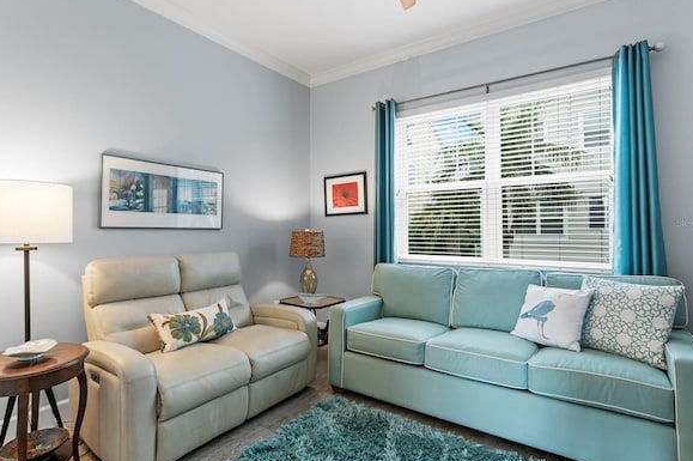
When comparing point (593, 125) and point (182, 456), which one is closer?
point (182, 456)

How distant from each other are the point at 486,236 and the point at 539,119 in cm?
100

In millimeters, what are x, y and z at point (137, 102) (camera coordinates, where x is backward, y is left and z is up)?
(-2723, 1490, 911)

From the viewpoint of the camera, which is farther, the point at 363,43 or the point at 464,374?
the point at 363,43

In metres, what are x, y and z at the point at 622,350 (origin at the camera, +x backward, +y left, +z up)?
(-2.10, -1.45, -0.63)

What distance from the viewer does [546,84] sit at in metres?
2.99

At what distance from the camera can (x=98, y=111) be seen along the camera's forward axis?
2510 mm

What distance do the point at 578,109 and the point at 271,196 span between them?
2685 millimetres

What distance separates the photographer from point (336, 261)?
4.06m

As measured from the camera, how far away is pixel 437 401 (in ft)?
7.81

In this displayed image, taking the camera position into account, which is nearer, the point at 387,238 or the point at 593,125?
the point at 593,125

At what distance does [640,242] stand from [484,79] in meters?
1.68

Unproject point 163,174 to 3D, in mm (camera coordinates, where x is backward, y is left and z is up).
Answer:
(-2880, 1371, 421)

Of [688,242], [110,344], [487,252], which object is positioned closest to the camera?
[110,344]

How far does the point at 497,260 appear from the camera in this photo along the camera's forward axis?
10.6ft

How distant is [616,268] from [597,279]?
29cm

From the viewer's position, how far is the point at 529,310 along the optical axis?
2.45 m

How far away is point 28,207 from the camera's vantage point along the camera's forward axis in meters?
1.80

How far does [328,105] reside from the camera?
4.17 meters

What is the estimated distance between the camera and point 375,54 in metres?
3.73

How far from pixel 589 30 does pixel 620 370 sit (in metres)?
2.33

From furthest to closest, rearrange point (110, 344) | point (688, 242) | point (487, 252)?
point (487, 252) > point (688, 242) > point (110, 344)

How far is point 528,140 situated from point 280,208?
2.32m
